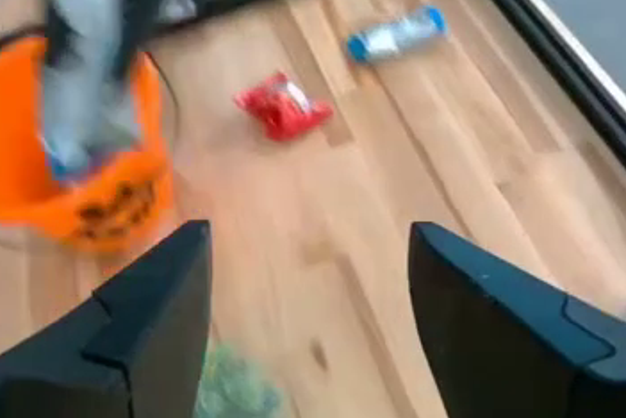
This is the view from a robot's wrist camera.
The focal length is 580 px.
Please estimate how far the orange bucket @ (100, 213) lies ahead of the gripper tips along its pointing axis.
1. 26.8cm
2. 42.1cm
1
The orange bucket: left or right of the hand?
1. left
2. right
1
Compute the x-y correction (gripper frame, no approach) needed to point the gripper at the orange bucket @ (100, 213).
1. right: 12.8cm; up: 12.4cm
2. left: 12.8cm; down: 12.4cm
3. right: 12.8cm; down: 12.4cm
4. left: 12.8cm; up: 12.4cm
2
